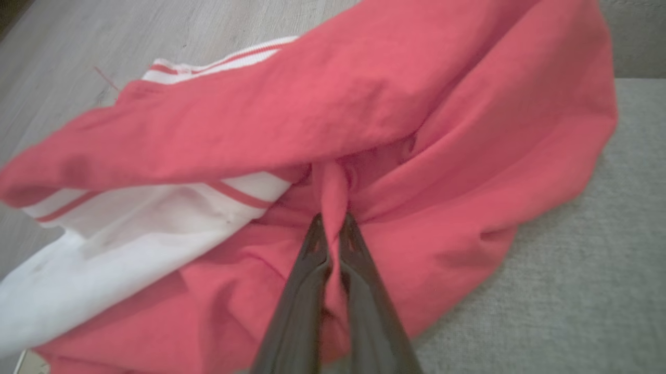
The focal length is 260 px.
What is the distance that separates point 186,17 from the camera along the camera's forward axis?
813 millimetres

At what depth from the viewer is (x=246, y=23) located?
0.745 meters

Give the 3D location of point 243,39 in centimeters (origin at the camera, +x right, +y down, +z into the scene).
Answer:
(-25.8, -46.0, 72.0)

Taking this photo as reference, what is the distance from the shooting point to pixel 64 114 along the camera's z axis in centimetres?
75.6

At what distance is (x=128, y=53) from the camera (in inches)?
31.66

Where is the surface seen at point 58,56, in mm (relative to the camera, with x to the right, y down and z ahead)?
(-1044, -541, 892)

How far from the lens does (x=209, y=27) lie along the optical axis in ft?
2.522

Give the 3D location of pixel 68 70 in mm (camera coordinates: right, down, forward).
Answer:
(-941, -458, 843)

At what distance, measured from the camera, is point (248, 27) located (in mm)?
737

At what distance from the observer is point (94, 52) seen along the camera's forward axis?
848mm

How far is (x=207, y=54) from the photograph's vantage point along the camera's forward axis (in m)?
0.725

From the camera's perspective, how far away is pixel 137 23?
0.860m
